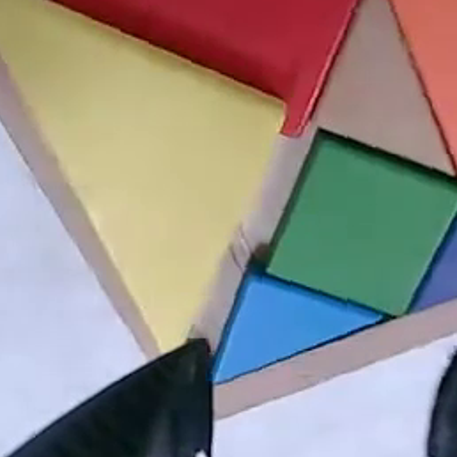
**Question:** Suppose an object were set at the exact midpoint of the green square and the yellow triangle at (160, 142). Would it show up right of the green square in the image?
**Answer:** no

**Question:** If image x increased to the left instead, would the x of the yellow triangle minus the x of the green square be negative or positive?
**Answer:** positive

